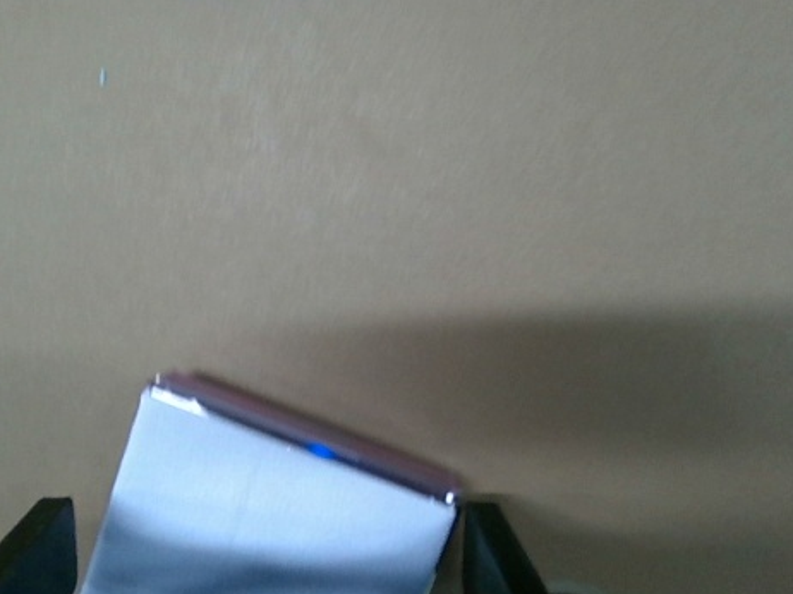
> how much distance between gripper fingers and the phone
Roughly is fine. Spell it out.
twenty-one millimetres
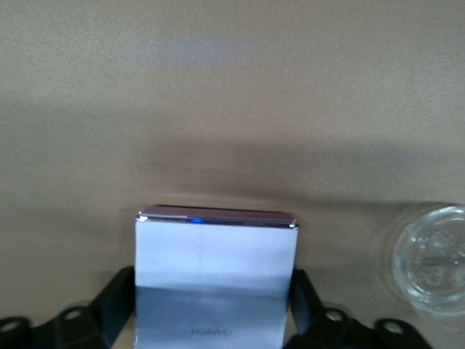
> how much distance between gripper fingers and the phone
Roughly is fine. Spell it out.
thirty-seven millimetres
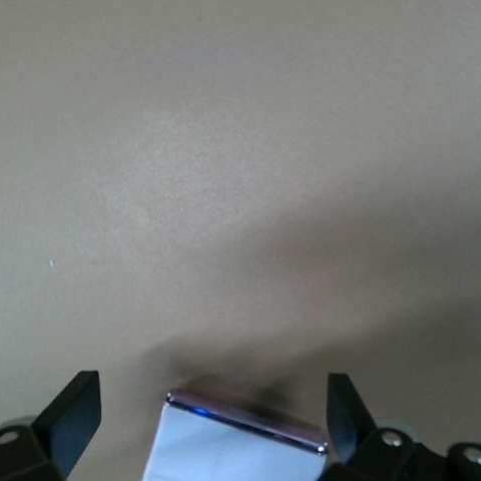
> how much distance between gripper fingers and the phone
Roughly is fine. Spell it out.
twenty-six millimetres
